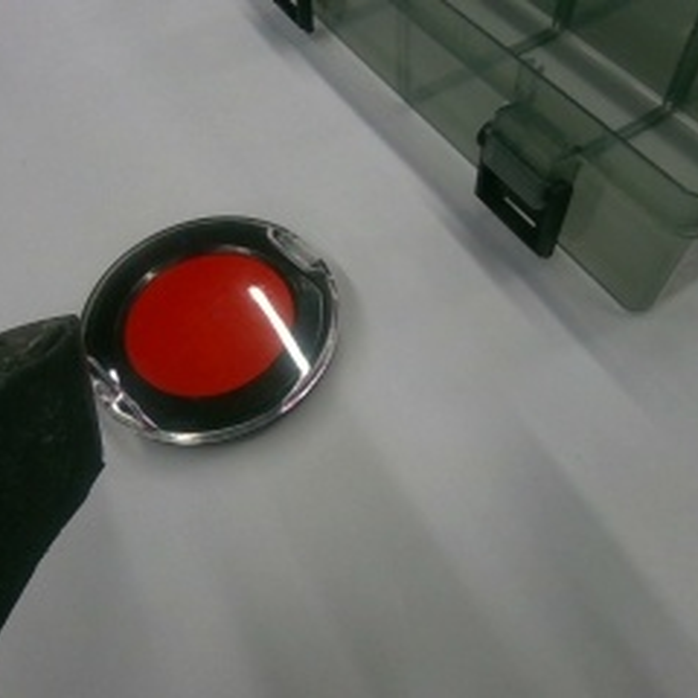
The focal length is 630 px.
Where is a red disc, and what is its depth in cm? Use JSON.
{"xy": [210, 312], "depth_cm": 15.1}
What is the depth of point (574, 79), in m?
0.195
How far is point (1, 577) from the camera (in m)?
0.065
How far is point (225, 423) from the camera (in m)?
0.136
